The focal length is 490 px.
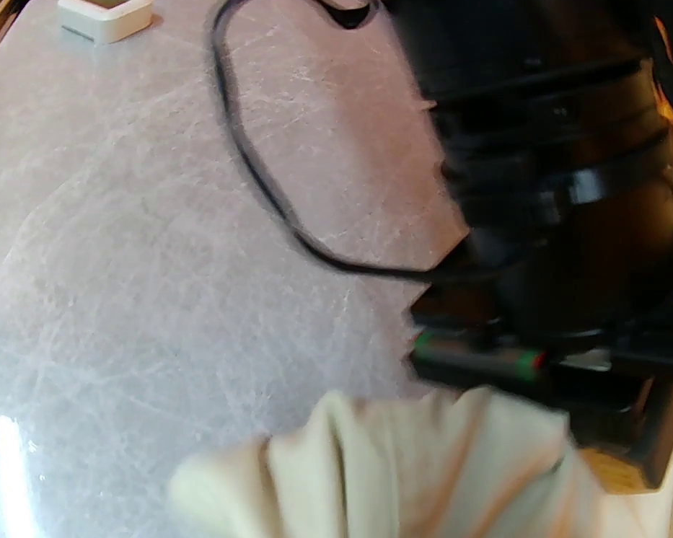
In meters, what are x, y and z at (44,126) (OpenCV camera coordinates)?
(-0.188, -0.095, 0.254)

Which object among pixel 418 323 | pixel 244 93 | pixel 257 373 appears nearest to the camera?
pixel 418 323

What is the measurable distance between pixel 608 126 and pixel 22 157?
0.953ft

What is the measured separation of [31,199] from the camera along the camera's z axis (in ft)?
0.727

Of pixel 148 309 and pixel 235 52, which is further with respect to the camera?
pixel 235 52

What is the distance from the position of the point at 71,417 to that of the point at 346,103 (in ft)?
0.908

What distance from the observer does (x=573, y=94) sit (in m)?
0.081

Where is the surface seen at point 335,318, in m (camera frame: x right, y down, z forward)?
(0.000, 0.023, 0.228)

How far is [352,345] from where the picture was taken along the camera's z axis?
0.223m

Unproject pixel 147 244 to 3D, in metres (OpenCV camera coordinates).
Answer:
(-0.093, -0.013, 0.225)

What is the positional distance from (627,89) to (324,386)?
0.546 ft

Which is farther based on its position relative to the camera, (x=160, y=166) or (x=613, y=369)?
(x=160, y=166)

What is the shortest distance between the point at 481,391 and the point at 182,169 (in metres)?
0.208

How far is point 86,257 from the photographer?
21.1 centimetres

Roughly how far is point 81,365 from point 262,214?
0.123 m

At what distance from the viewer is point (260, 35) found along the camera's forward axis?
379 mm

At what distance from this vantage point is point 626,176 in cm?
8.6

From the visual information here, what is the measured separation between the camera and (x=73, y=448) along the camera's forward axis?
159 millimetres

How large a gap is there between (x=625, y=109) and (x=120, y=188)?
0.238 meters

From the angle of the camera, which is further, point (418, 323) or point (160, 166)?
point (160, 166)

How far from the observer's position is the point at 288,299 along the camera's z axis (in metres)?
0.228

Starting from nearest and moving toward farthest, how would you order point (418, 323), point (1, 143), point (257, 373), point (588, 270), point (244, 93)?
point (588, 270) < point (418, 323) < point (257, 373) < point (1, 143) < point (244, 93)

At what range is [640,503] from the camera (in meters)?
0.156
